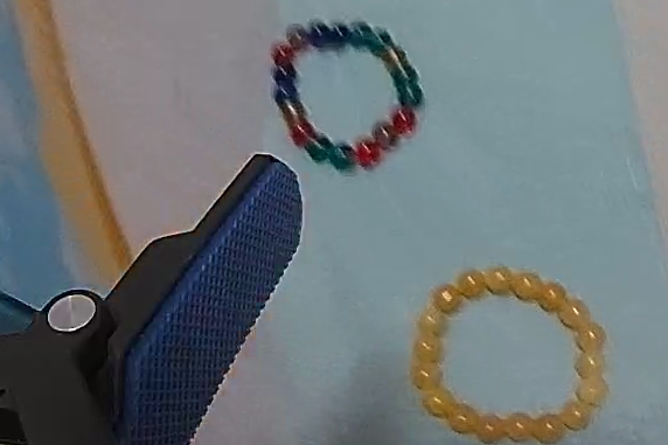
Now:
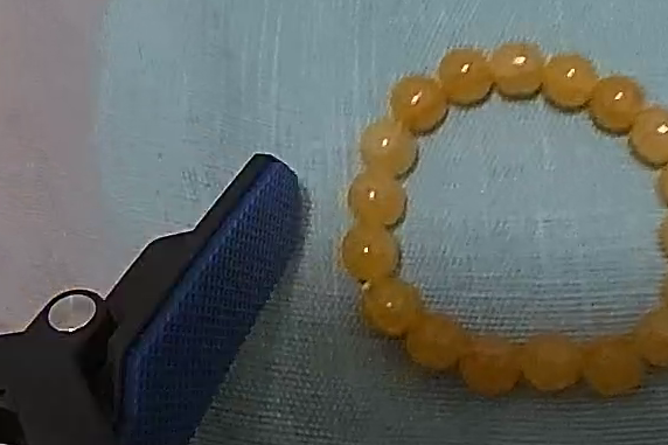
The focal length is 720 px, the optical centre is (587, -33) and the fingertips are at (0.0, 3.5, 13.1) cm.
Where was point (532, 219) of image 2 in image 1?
[508, 357]
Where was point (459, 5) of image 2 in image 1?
[465, 243]
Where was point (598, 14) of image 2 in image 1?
[542, 248]
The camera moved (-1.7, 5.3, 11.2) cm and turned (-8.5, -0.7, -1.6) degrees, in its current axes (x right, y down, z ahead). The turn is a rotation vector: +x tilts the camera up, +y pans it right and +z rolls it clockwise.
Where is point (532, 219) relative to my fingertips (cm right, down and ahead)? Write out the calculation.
In image 1: (508, 357)
Lens distortion: too large to triangulate
Depth by eye ≈ 11.8 cm
Right of the camera ≈ -0.9 cm
Down from the camera ≈ 4.3 cm
From the fingertips = (right, down, depth) - fingertips = (-0.9, 4.3, 11.8) - (0.0, 3.5, 13.1) = (-0.9, 0.8, -1.3) cm
Between the fingers? yes
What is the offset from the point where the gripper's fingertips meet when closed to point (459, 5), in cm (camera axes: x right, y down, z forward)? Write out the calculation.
In image 1: (465, 243)
Lens distortion: too large to triangulate
Depth by eye ≈ 13.7 cm
Right of the camera = (x - centre x) × depth / focal length = (459 - 587) × 13.7 / 720 = -2.4 cm
Down from the camera = (y - centre y) × depth / focal length = (5 - (-33)) × 13.7 / 720 = 0.7 cm
From the fingertips = (right, down, depth) - fingertips = (-2.4, 0.7, 13.7) - (0.0, 3.5, 13.1) = (-2.4, -2.8, 0.6) cm
Between the fingers? no
